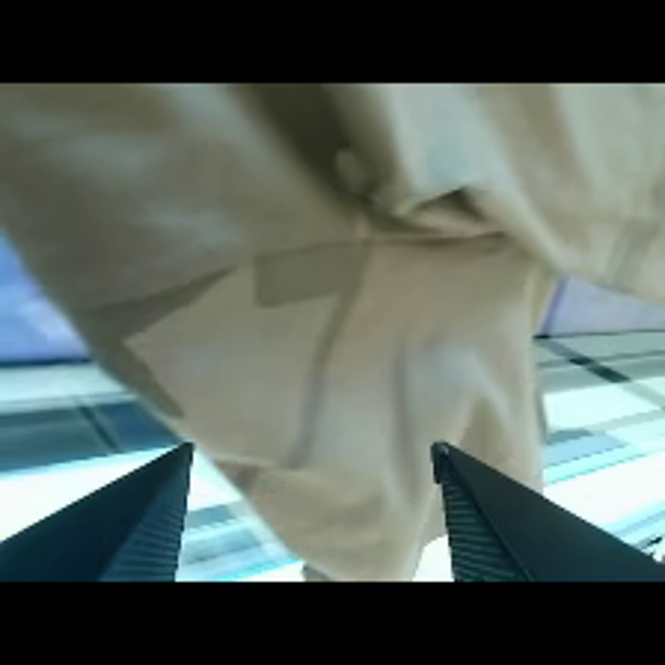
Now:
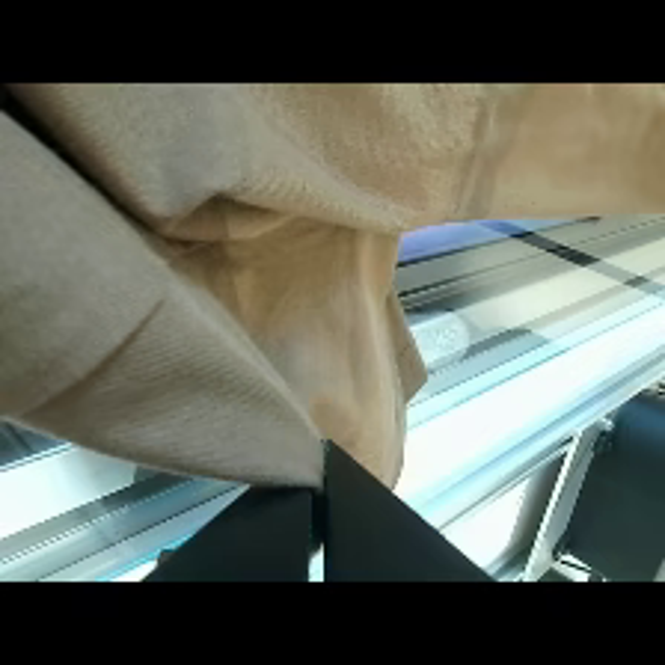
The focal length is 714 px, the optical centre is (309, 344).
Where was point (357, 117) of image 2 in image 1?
[559, 167]
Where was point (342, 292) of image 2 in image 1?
[519, 319]
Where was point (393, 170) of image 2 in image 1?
[575, 221]
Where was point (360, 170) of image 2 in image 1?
[551, 214]
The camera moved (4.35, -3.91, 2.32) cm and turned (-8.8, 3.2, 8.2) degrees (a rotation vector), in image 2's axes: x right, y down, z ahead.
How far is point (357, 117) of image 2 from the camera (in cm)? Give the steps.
In image 1: (559, 167)
Lens distortion: small
Without the rotation = (559, 167) rotated by (8.8, -3.2, -8.2) degrees = (491, 16)
Disparity in x = 491 - 357 = 134 px
Pixels from centre = 491 - 309 = 182 px
Depth = (focal length · move right - pixels from centre · move ahead) / disparity = (714 · 4.35 - 182 · 2.32) / 134 = (3105.9 - 422.24) / 134 = 2683.66 / 134 = 20.0 cm
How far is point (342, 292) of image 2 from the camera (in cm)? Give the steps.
In image 1: (519, 319)
Lens distortion: small
Without the rotation = (519, 319) rotated by (8.8, -3.2, -8.2) degrees = (467, 182)
Disparity in x = 467 - 342 = 125 px
Pixels from centre = 467 - 309 = 158 px
Depth = (focal length · move right - pixels from centre · move ahead) / disparity = (714 · 4.35 - 158 · 2.32) / 125 = (3105.9 - 366.56) / 125 = 2739.34 / 125 = 21.9 cm
